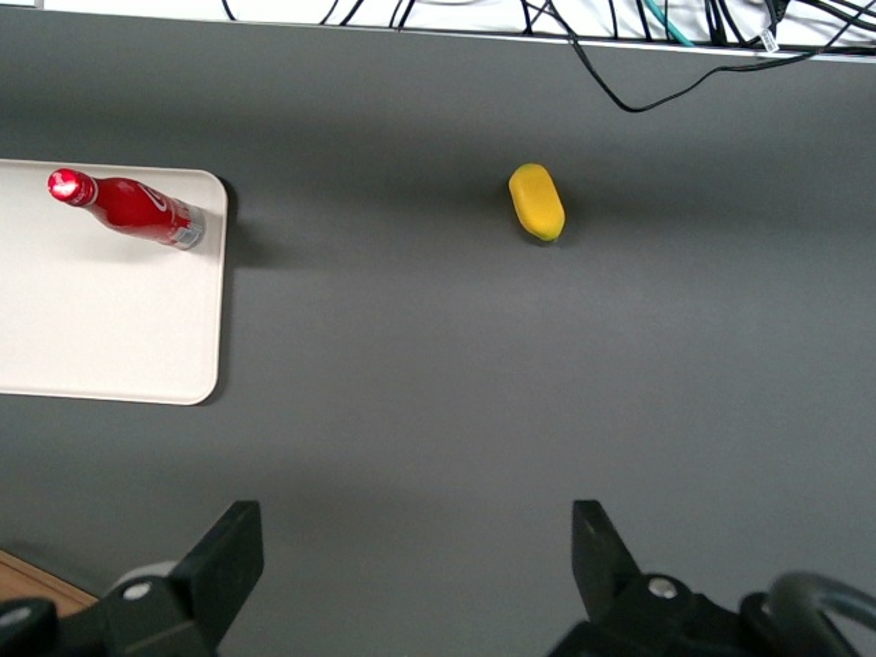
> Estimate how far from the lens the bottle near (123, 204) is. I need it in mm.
470 mm
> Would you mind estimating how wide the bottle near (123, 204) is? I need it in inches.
1.9 in
